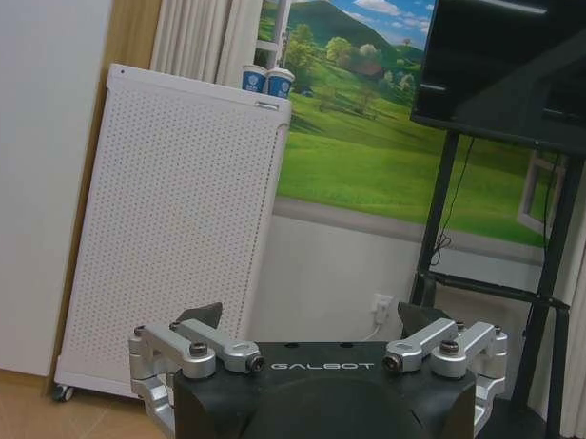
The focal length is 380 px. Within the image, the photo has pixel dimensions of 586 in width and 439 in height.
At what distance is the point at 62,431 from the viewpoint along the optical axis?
1.027 m

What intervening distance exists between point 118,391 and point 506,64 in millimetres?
1735

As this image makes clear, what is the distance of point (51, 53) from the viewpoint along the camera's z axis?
3.569ft

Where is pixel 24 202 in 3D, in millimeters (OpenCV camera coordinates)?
(-802, -50, 1109)

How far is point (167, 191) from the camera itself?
1127 mm

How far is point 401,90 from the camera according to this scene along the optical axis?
1614 mm

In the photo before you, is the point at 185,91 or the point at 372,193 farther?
the point at 372,193

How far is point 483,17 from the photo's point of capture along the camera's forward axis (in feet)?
4.451

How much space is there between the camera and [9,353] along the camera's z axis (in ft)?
3.720

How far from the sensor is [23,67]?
108.7 centimetres

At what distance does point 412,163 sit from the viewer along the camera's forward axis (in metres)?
1.631

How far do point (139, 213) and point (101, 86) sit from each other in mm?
393

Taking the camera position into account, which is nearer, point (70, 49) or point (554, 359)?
point (70, 49)

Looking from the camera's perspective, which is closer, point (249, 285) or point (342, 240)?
point (249, 285)

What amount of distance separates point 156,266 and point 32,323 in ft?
1.372

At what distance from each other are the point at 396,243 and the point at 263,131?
2.754 feet

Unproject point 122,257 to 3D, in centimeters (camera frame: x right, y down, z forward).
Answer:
(-51.9, 11.5, 113.4)

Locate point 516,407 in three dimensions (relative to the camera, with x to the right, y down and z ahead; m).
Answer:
(0.943, 0.795, 1.565)

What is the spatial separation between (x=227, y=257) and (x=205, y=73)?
2.495ft

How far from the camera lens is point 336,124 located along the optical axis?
1616 mm

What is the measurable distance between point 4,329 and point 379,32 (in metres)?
1.749
